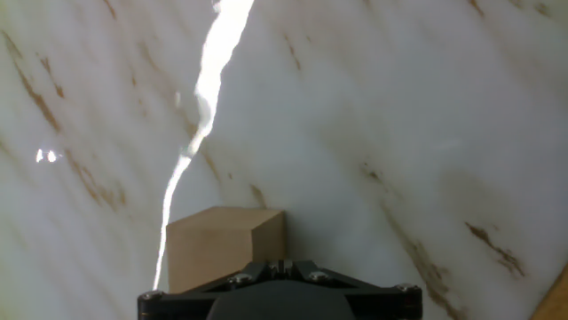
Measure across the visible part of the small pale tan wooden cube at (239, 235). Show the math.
True size ≈ 8.2 cm
Endpoints: (168, 259), (284, 221)
Size in the image = √((284 - 168)² + (259 - 221)²) = 122 px
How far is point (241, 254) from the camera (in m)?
0.228
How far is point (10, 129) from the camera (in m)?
0.369
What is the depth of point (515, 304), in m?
0.251
